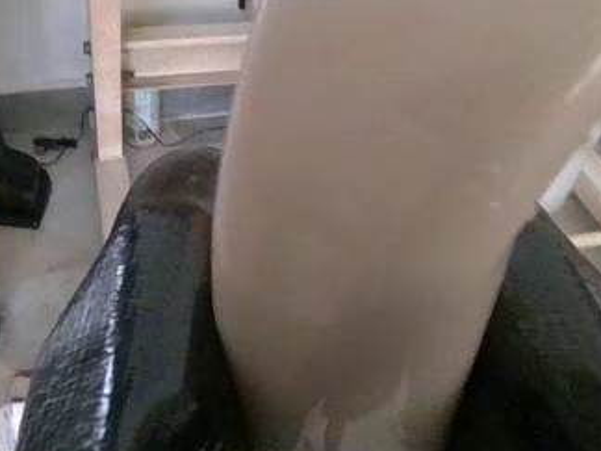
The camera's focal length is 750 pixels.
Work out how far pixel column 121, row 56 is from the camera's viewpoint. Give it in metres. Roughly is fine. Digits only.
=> 0.99
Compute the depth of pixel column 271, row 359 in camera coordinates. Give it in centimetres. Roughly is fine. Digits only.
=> 6
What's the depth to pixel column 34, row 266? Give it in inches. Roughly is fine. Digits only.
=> 40
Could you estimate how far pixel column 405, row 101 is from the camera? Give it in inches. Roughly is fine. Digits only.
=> 3
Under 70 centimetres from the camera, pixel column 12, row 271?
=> no
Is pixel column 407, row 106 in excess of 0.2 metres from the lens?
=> no
